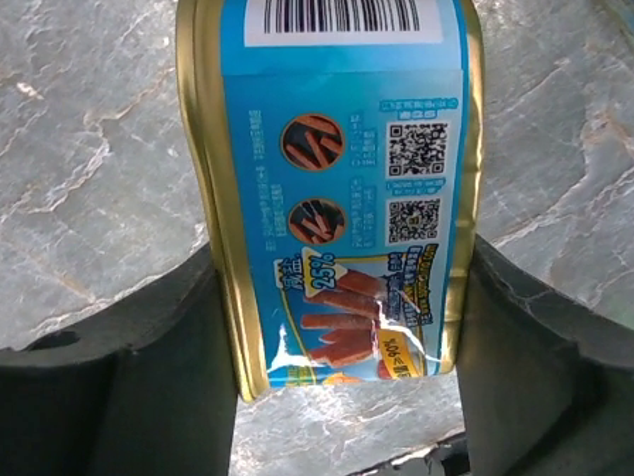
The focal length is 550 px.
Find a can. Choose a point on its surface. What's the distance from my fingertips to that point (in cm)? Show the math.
Where the fingertips would meet: at (349, 242), depth ≈ 14.9 cm
Can: at (330, 82), depth ≈ 8.9 cm
Forward = object depth - fingertip depth = 8.9 - 14.9 = -6.0 cm
Right of the fingertips ≈ -0.2 cm
Down from the fingertips ≈ -3.2 cm
Distance = sqrt(forward^2 + right^2 + down^2) = sqrt((-6.0)^2 + (-0.2)^2 + (-3.2)^2) = 6.8 cm
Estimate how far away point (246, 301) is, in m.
0.110
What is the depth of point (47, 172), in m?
0.157
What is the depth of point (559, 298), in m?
0.095
